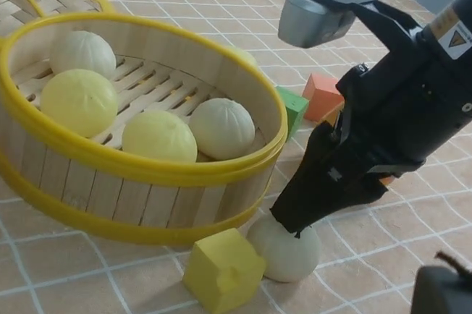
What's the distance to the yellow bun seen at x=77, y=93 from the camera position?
About 46.2 centimetres.
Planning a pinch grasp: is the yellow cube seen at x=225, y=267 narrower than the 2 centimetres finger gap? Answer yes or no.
no
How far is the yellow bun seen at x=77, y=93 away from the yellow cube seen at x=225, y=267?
It comes to 16.6 centimetres.
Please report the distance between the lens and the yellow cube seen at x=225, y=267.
Close to 39.1 centimetres.
